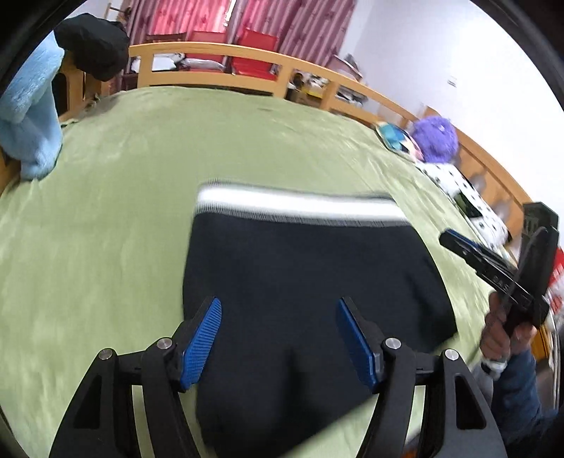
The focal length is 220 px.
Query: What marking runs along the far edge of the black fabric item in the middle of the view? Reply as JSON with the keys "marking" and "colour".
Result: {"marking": "a wide band", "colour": "white"}
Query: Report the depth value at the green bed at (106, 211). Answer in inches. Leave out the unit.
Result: 10.3
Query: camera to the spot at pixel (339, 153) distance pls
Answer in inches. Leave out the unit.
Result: 25.9
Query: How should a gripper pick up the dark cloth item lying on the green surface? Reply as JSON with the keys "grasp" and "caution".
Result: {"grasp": "pinch a fold or edge of the fabric and lift slowly", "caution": "it is soft and will sag, so avoid dragging or snagging it"}
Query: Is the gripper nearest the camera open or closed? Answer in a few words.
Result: It is open.
